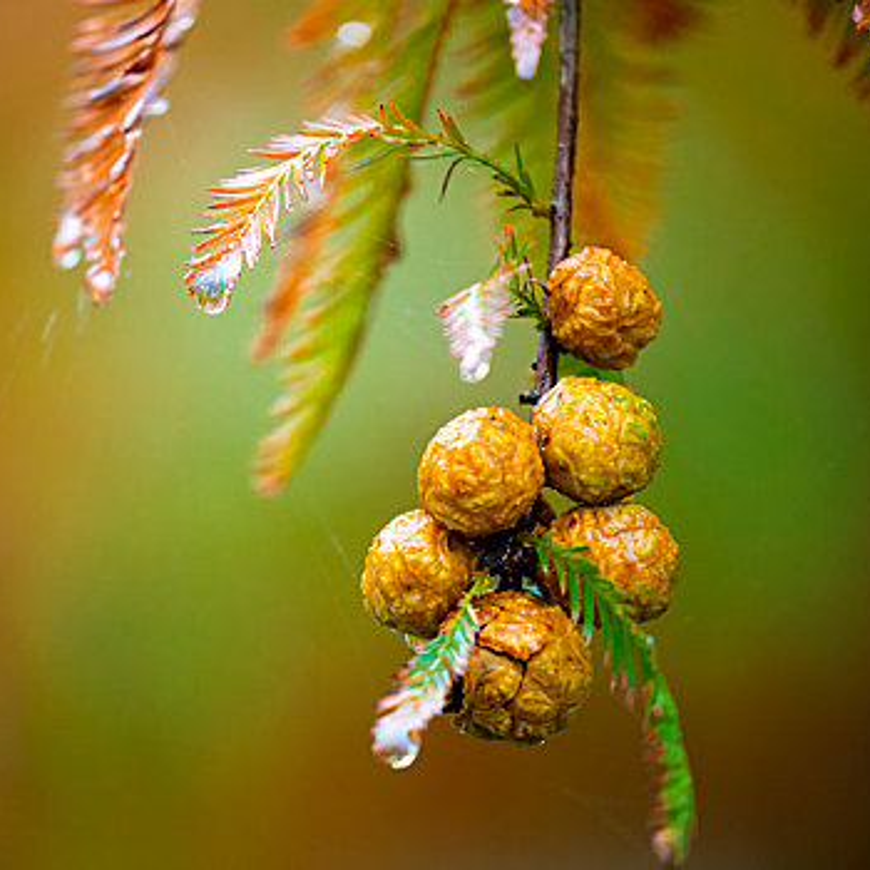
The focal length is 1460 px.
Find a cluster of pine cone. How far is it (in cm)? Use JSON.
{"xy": [515, 513], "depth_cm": 25.0}
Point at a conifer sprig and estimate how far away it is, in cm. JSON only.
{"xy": [264, 202], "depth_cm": 26.0}
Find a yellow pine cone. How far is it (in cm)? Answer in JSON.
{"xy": [523, 669], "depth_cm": 24.7}
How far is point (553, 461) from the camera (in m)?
0.255
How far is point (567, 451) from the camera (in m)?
0.252
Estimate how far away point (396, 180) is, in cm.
33.8
